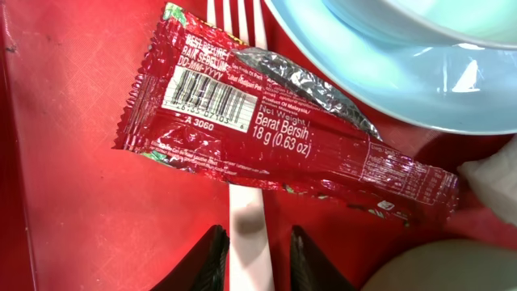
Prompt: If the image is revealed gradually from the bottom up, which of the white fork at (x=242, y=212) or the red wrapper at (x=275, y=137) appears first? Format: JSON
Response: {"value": "the white fork"}

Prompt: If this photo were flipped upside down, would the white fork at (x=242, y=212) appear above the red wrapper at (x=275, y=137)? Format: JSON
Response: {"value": "yes"}

